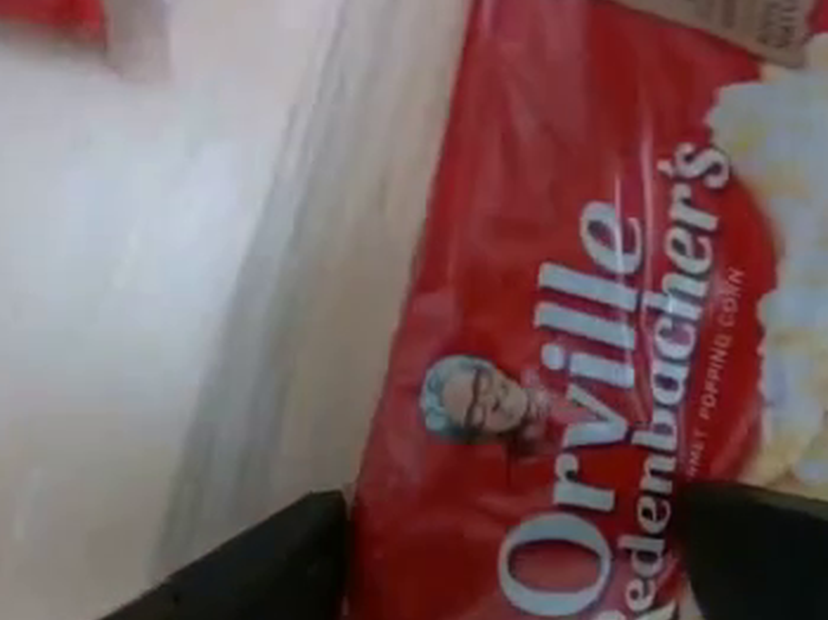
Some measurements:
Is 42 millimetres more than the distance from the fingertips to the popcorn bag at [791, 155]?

No

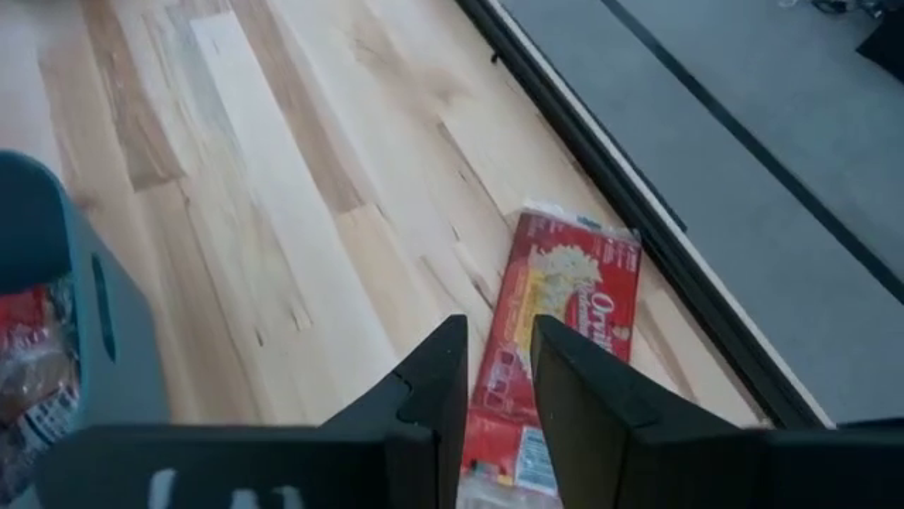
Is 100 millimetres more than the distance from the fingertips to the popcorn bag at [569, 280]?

No

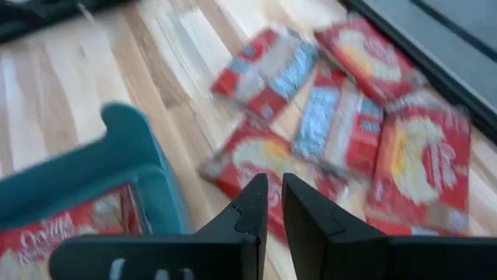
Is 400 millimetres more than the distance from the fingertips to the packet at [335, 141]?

Yes

